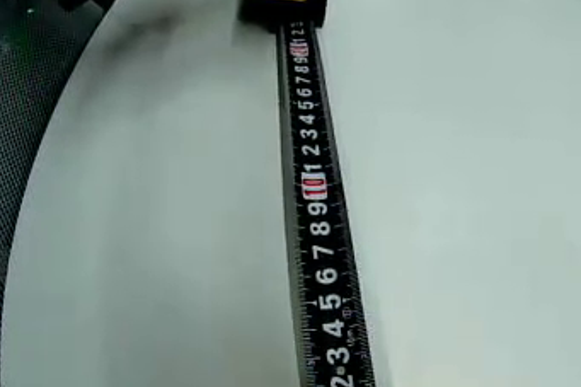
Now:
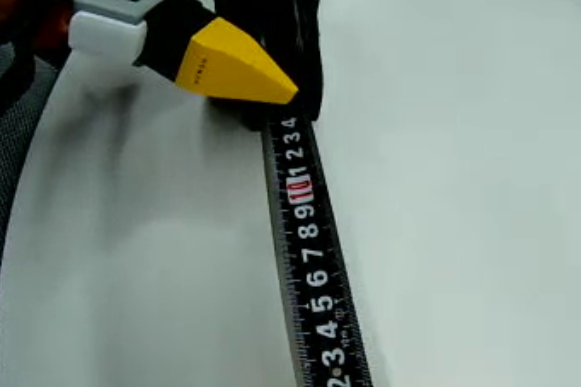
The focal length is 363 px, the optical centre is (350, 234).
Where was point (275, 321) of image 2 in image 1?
[276, 156]
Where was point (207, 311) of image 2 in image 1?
[221, 151]
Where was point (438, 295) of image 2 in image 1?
[412, 144]
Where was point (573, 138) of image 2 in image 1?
[536, 58]
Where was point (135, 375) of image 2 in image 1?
[149, 206]
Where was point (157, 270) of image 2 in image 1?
[184, 127]
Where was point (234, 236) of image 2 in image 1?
[251, 101]
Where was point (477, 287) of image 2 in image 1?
[446, 142]
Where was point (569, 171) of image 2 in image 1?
[531, 77]
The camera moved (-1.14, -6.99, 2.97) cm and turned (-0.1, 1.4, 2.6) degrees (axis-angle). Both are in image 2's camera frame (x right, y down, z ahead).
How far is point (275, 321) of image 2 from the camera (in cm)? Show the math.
Match in image 1: (276, 156)
Lens distortion: small
Corrected for the turn = (276, 156) rotated by (0.1, -1.4, -2.6) degrees = (263, 159)
Parallax in y = 159 - 321 = -162 px
Pixels from centre = 159 - 234 = -75 px
Depth = (focal length * move down - pixels from centre * move ahead) / parallax = (363 * (-6.99) - (-75) * 2.97) / (-162) = (-2537.37 - (-222.75)) / (-162) = -2314.62 / (-162) = 14.3 cm
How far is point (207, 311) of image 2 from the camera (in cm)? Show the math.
Match in image 1: (221, 151)
Lens distortion: too large to triangulate
Depth: about 13.8 cm
